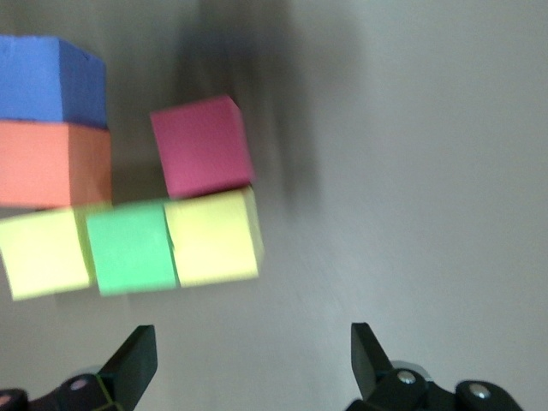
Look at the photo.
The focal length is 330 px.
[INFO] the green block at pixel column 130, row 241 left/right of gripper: left
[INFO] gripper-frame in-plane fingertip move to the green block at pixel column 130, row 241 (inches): 3.7 left, then 1.0 up
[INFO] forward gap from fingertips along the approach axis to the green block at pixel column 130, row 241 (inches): 3.1
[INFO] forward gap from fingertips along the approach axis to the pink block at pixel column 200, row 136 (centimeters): 8.0
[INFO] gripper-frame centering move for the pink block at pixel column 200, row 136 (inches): 1.6 left, then 3.9 up
